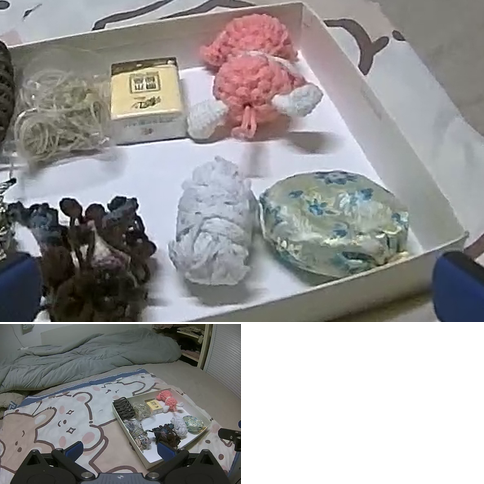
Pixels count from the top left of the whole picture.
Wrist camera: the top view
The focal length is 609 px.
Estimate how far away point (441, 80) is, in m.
0.540
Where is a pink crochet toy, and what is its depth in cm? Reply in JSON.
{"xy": [254, 75], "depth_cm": 43.5}
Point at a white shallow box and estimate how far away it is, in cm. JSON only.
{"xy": [369, 127], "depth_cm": 43.2}
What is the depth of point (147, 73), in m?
0.471
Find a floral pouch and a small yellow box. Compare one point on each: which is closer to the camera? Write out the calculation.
Floral pouch: pixel (333, 222), depth ≈ 34.7 cm
Small yellow box: pixel (148, 100), depth ≈ 44.4 cm
Compare the depths: 34.7 < 44.4
Closer to the camera: floral pouch
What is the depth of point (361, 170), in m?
0.431
